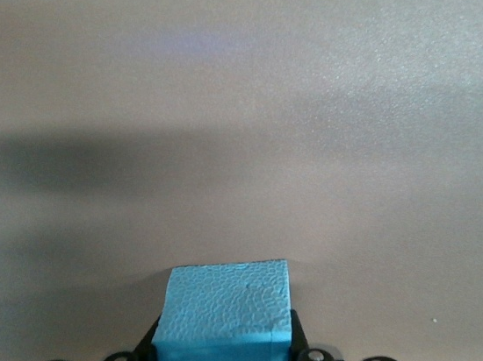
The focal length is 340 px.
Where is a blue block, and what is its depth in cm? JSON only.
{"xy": [223, 336], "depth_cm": 12.5}
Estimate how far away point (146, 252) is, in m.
0.176
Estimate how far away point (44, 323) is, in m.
0.187
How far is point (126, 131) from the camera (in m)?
0.160
